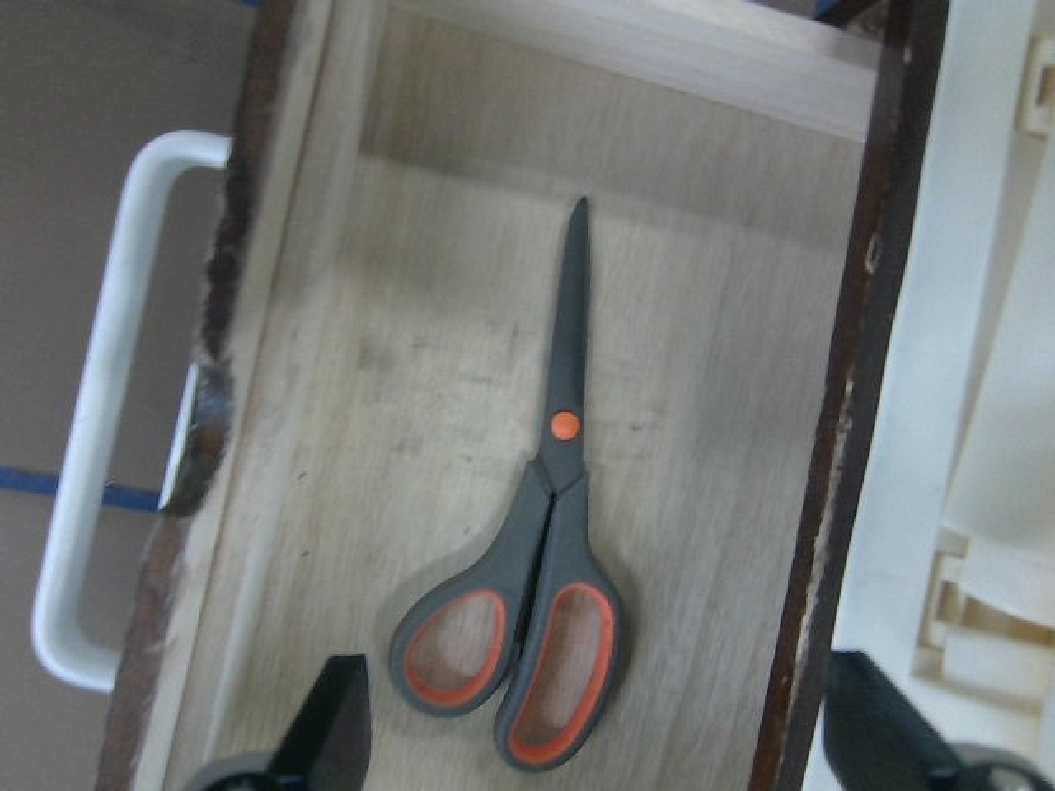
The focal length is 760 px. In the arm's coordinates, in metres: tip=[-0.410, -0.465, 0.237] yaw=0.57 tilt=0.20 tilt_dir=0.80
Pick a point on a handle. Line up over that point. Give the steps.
Handle: at (572, 584)
Going straight down, the gripper lands at: (508, 544)
Gap right in the picture ≈ 0.022 m
Gap up in the picture ≈ -0.014 m
Picture right, in the arm's axes = (cos(yaw), sin(yaw)) = (cos(0.57), sin(0.57)) = (0.842, 0.540)
Picture up, in the arm's axes = (-sin(yaw), cos(yaw)) = (-0.540, 0.842)
Move = gap right × picture right + gap up × picture up = 0.022 × (0.842, 0.540) + (-0.014) × (-0.540, 0.842) = (0.026, 0.000) m
Goal = tip + move = (-0.410, -0.465) + (0.026, 0.000) = (-0.384, -0.465) m
Distance to move = √(0.026² + 0.000²) = 0.026 m
Lined up before the move (within 0.02 m)? 0.026 ≥ 0.02, so no
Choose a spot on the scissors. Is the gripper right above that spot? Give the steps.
Scissors: at (536, 572)
Going straight down, the gripper lands at: (508, 544)
Gap right in the picture ≈ 0.010 m
Gap up in the picture ≈ -0.010 m
Picture right, in the arm's axes = (cos(yaw), sin(yaw)) = (cos(0.57), sin(0.57)) = (0.842, 0.540)
Picture up, in the arm's axes = (-sin(yaw), cos(yaw)) = (-0.540, 0.842)
Move = gap right × picture right + gap up × picture up = 0.010 × (0.842, 0.540) + (-0.010) × (-0.540, 0.842) = (0.014, -0.003) m
Goal = tip + move = (-0.410, -0.465) + (0.014, -0.003) = (-0.396, -0.468) m
Distance to move = √(0.014² + (-0.003)²) = 0.014 m
Lined up (within 0.02 m)? 0.014 < 0.02, so yes
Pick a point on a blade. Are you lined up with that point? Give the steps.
Blade: at (566, 386)
Going straight down, the gripper lands at: (508, 544)
Gap right in the picture ≈ 0.022 m
Gap up in the picture ≈ 0.055 m
Picture right, in the arm's axes = (cos(yaw), sin(yaw)) = (cos(0.57), sin(0.57)) = (0.842, 0.540)
Picture up, in the arm's axes = (-sin(yaw), cos(yaw)) = (-0.540, 0.842)
Move = gap right × picture right + gap up × picture up = 0.022 × (0.842, 0.540) + 0.055 × (-0.540, 0.842) = (-0.011, 0.058) m
Goal = tip + move = (-0.410, -0.465) + (-0.011, 0.058) = (-0.421, -0.407) m
Distance to move = √((-0.011)² + 0.058²) = 0.059 m
Lined up (within 0.02 m)? 0.059 ≥ 0.02, so no
